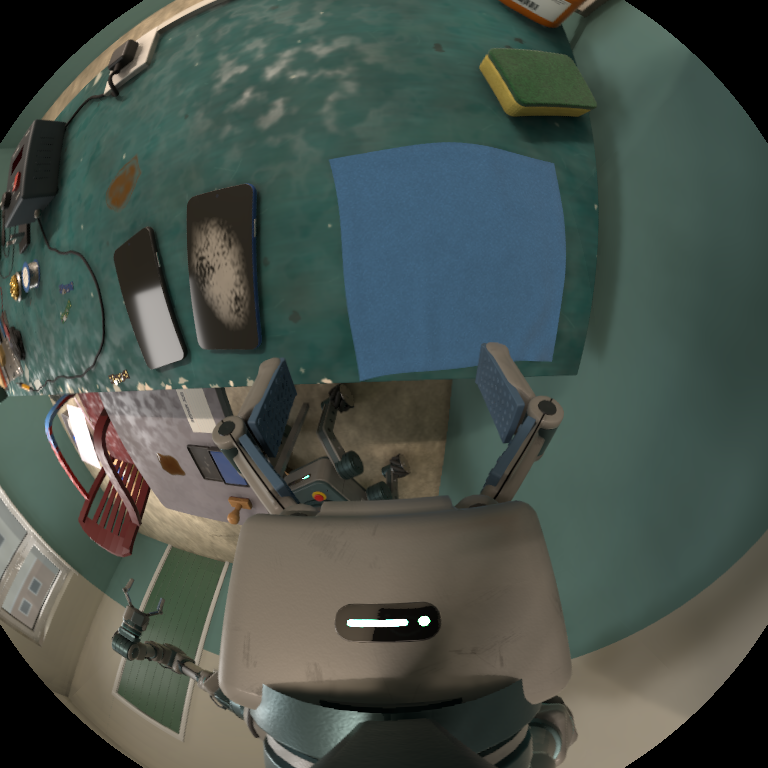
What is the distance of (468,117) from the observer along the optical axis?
142mm

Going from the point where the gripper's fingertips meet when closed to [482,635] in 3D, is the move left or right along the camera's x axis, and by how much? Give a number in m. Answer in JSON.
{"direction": "right", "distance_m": 0.018}

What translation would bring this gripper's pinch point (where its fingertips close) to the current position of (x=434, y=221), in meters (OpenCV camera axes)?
(0.040, -0.122, 0.053)

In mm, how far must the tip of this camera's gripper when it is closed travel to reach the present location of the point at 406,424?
1073

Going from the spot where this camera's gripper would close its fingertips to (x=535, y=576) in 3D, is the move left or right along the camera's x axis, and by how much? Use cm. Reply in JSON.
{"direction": "right", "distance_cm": 3.0}

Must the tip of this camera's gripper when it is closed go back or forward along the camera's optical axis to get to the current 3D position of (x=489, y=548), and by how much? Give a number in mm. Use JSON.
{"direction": "back", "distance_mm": 91}

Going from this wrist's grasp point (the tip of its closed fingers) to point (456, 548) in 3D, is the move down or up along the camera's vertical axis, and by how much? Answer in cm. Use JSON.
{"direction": "down", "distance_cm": 4.1}

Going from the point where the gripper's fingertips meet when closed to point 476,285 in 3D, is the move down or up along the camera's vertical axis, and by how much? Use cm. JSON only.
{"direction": "up", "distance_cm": 7.6}

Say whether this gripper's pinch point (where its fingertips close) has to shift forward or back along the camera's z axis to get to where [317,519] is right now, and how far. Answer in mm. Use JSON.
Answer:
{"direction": "back", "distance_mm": 82}

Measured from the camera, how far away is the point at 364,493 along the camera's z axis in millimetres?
973

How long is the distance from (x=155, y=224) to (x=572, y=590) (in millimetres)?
696

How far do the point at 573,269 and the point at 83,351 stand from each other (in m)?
0.641

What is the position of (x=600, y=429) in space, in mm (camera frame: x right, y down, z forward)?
(271, 57, 264)

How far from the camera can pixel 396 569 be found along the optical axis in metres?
0.044

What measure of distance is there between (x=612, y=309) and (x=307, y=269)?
330 mm

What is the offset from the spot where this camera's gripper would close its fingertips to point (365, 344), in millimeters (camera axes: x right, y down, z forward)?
(-16, -27, 102)

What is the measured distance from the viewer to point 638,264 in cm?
17.5

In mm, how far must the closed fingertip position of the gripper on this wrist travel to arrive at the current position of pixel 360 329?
105

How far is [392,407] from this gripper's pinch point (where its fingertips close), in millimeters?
1016

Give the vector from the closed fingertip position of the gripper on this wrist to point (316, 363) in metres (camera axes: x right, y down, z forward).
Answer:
(-0.063, -0.011, 0.112)
